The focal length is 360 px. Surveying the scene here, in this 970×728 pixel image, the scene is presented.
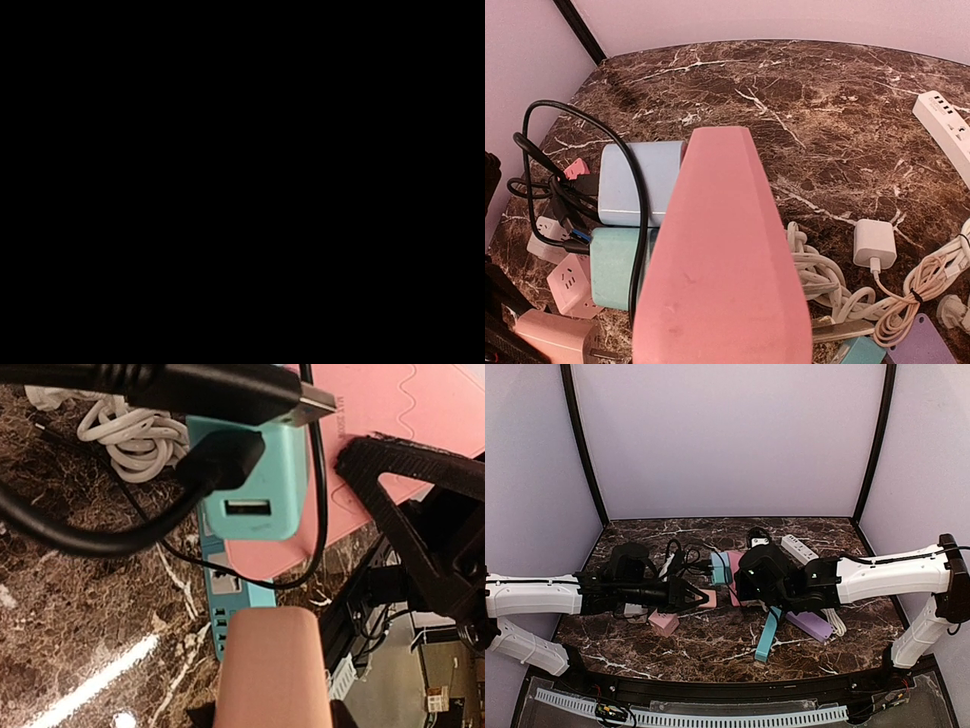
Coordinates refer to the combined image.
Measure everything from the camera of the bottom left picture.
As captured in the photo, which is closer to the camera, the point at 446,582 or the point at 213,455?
the point at 213,455

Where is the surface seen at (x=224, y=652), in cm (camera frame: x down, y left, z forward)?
(2.8, 0.5, 9.2)

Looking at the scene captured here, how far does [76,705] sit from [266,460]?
20.5cm

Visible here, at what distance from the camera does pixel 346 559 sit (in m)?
0.538

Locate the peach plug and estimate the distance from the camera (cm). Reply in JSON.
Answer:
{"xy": [263, 696], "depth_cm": 7.6}

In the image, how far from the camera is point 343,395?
11.2cm

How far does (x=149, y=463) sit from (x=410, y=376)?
0.182m

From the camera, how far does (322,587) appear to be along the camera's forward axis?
0.463 metres

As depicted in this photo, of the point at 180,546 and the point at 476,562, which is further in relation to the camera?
the point at 180,546

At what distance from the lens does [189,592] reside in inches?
11.55

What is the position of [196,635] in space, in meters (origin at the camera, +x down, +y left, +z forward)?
(0.074, 0.038, 0.291)

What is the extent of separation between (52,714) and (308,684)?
0.188 metres

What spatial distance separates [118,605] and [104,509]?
0.223 feet

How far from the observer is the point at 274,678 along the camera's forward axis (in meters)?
0.080

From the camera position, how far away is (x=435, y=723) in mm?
2951

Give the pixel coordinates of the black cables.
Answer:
(99, 368)

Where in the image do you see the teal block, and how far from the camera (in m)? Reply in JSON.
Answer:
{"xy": [251, 498], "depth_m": 0.089}

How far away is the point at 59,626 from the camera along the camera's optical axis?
0.674 ft

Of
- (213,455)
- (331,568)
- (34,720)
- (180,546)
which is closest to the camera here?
(213,455)

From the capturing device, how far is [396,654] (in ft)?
2.129
